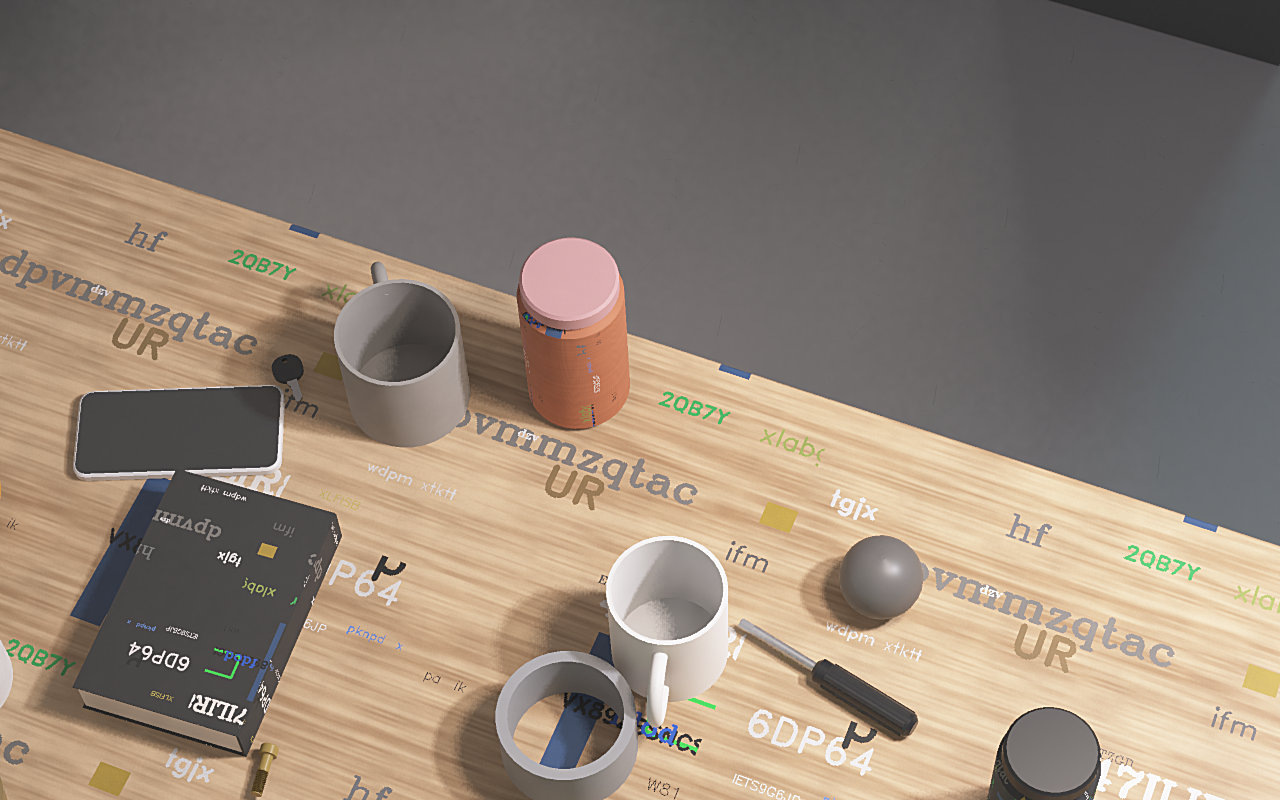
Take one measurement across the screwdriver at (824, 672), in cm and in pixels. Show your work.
True size ≈ 13.9 cm
Edge pixels: (740, 621), (914, 728)
Size in the image = √((914 − 740)² + (728 − 621)²) = 204 px
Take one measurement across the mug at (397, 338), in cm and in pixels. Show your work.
True size ≈ 12.7 cm
Edge pixels: (385, 269), (417, 446)
Size in the image = √((417 − 385)² + (446 − 269)²) = 180 px
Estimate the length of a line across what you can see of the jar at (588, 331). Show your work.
True size ≈ 7.1 cm
Edge pixels: (521, 336), (626, 329)
Size in the image = √((626 − 521)² + (336 − 329)²) = 105 px
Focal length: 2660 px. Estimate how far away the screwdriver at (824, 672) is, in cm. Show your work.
Distance = focal length × true size ÷ size in the image = 2660 × 13.9 ÷ 204 = 181.2 cm
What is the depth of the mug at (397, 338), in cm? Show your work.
Distance = focal length × true size ÷ size in the image = 2660 × 12.7 ÷ 180 = 187.7 cm
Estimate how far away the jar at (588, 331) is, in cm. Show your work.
Distance = focal length × true size ÷ size in the image = 2660 × 7.1 ÷ 105 = 179.9 cm
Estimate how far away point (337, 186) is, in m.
2.995
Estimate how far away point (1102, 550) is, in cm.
182.4
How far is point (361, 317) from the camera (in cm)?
187.0
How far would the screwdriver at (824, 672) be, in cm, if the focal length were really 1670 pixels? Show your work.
Distance = focal length × true size ÷ size in the image = 1670 × 13.9 ÷ 204 = 113.8 cm
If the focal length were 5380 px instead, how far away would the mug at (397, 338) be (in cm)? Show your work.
Distance = focal length × true size ÷ size in the image = 5380 × 12.7 ÷ 180 = 379.6 cm
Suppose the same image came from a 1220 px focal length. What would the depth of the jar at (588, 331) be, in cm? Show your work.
Distance = focal length × true size ÷ size in the image = 1220 × 7.1 ÷ 105 = 82.5 cm
